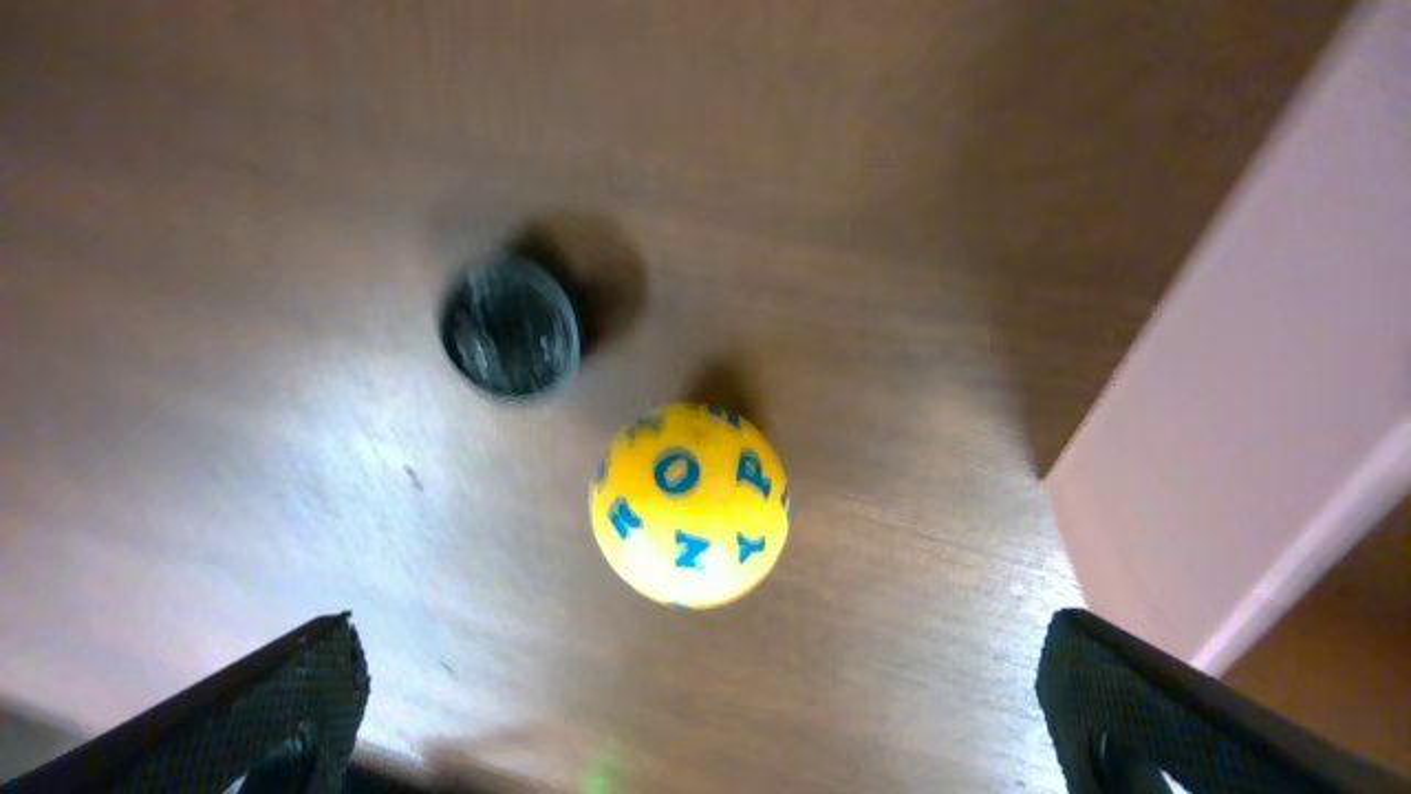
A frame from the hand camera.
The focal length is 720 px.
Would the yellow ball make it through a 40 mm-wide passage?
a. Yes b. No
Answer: b
